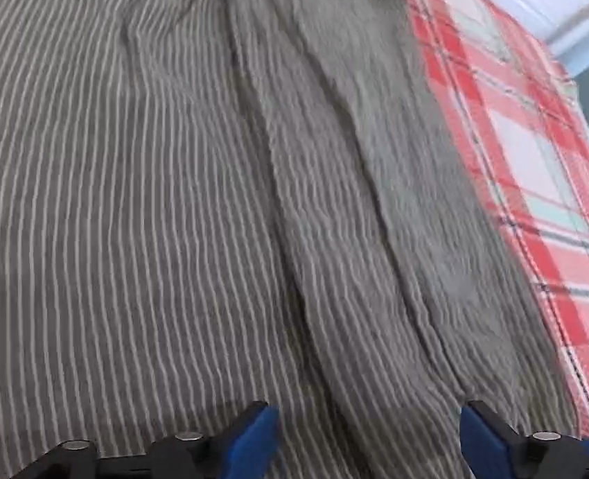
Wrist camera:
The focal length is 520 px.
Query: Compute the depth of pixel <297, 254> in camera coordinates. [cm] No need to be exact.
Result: approximately 20 centimetres
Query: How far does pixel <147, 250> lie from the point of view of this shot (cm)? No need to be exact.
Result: approximately 16 centimetres
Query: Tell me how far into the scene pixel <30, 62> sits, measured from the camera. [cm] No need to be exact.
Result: approximately 17 centimetres
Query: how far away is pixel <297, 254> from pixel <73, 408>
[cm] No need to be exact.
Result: approximately 10 centimetres
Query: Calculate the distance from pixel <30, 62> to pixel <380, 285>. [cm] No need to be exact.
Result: approximately 16 centimetres
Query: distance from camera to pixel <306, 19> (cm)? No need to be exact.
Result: approximately 26 centimetres
